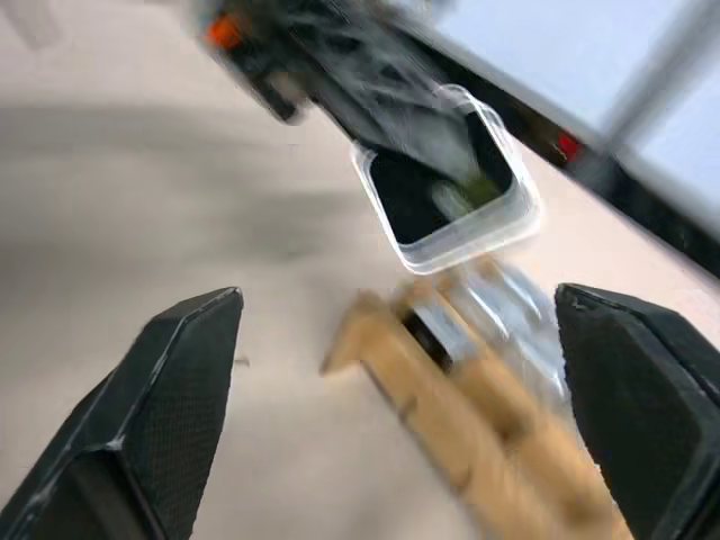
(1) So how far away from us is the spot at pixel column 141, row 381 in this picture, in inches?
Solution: 2.5in
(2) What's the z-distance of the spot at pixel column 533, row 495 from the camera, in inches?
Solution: 7.9in
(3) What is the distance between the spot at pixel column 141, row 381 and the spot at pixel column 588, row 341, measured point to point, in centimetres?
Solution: 7.8cm
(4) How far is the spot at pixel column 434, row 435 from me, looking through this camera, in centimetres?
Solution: 23.7cm
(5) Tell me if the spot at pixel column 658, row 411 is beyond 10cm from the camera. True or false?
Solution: False
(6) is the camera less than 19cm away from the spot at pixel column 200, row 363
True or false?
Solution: True
